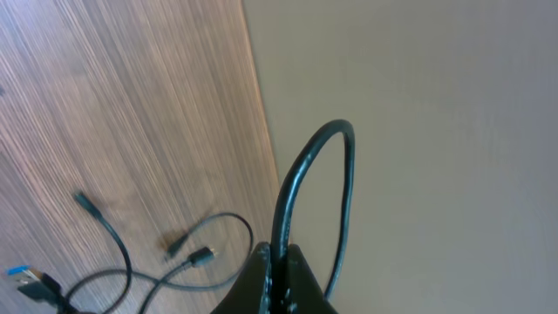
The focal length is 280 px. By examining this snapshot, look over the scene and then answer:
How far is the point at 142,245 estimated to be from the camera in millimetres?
412

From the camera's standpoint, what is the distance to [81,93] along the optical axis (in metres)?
0.335

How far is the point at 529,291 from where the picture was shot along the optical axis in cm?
40.0

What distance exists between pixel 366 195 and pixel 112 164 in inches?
15.97

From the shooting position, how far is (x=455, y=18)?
0.323 m

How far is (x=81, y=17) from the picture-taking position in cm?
32.7

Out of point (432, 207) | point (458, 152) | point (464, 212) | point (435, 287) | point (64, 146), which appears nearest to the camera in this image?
point (64, 146)

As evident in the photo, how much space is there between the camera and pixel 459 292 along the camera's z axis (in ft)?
1.546

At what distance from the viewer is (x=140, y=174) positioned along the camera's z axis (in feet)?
1.309

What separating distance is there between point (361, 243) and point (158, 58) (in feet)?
1.601

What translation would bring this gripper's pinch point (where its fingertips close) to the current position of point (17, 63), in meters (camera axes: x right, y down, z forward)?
(-0.270, -0.131, 0.194)

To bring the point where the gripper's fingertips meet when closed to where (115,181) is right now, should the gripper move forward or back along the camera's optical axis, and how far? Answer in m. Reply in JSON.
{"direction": "forward", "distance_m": 0.279}

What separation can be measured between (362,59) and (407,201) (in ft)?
0.776

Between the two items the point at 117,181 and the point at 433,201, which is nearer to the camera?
the point at 117,181

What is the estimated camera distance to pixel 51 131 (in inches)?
12.43

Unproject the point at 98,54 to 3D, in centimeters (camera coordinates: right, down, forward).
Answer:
(-22.3, -12.7, 34.4)

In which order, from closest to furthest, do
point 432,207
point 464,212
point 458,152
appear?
1. point 458,152
2. point 464,212
3. point 432,207

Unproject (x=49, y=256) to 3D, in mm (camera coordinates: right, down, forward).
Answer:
(-269, 116, 327)

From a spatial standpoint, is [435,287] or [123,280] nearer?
[123,280]

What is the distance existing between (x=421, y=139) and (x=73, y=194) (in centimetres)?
46.4

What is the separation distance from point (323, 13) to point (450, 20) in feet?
0.561

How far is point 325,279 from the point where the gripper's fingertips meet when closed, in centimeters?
65.8

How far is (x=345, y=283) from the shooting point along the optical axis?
0.645m

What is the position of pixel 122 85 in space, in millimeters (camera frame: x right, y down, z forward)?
(-206, -96, 369)

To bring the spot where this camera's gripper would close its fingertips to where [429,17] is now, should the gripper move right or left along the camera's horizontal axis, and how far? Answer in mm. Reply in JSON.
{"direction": "right", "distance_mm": 183}

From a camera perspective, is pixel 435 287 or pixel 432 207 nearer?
pixel 432 207

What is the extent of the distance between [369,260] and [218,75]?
1.503ft
